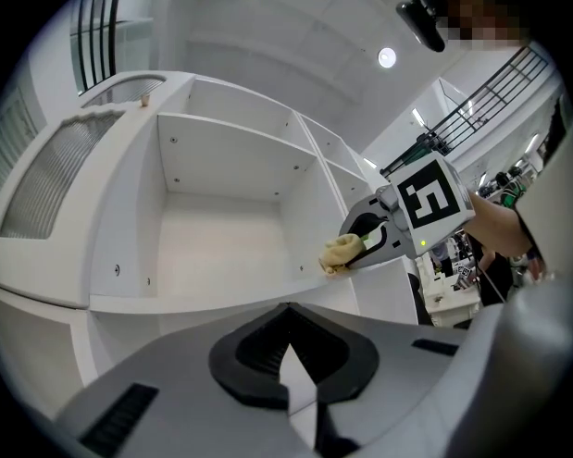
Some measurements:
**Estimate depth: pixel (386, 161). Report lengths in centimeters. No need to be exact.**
364 centimeters.

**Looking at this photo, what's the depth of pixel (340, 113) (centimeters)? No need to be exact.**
301 centimeters.

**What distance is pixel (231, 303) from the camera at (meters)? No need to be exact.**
0.12 meters.

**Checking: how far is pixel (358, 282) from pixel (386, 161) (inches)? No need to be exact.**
190 inches.

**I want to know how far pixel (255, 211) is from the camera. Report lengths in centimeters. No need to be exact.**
48 centimeters.

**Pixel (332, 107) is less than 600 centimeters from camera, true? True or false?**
True.

